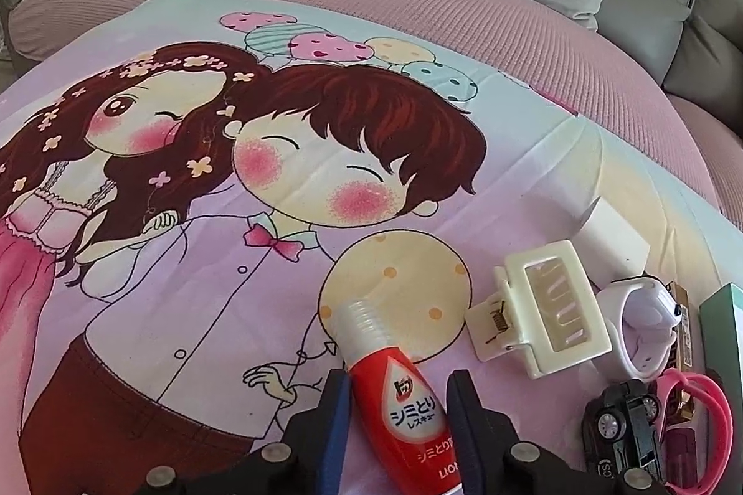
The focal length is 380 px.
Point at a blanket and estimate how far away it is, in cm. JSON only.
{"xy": [132, 256], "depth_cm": 13.3}
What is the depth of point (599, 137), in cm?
27.6
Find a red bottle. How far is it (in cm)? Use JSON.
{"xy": [402, 410], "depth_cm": 11.1}
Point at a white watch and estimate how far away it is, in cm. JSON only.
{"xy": [640, 312], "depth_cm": 16.0}
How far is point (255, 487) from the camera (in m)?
0.067
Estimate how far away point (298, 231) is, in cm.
16.0
